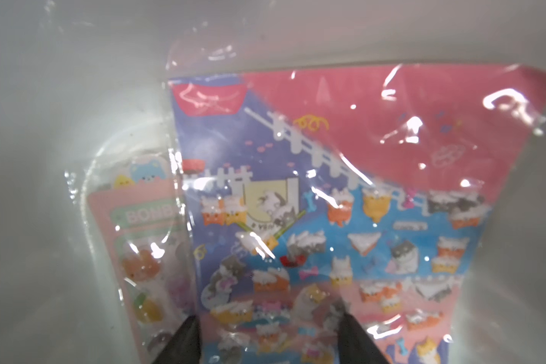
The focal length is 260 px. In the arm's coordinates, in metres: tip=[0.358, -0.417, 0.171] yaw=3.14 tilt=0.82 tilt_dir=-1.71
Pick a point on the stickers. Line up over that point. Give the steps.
Stickers: at (338, 233)
Spot straight below the gripper: (268, 329)
Error right in the picture ≈ 0.023 m
Error up in the picture ≈ 0.031 m
Picture right, in the arm's axes = (cos(yaw), sin(yaw)) = (cos(3.14), sin(3.14)) = (-1.000, 0.002)
Picture up, in the arm's axes = (-sin(yaw), cos(yaw)) = (-0.002, -1.000)
Move = error right · picture right + error up · picture up = 0.023 · (-1.000, 0.002) + 0.031 · (-0.002, -1.000) = (-0.023, -0.031) m
Target = tip + move = (0.358, -0.417) + (-0.023, -0.031) = (0.335, -0.448) m
Distance to move = √((-0.023)² + (-0.031)²) = 0.039 m
Lined up before the move (within 0.02 m)? 0.039 ≥ 0.02, so no
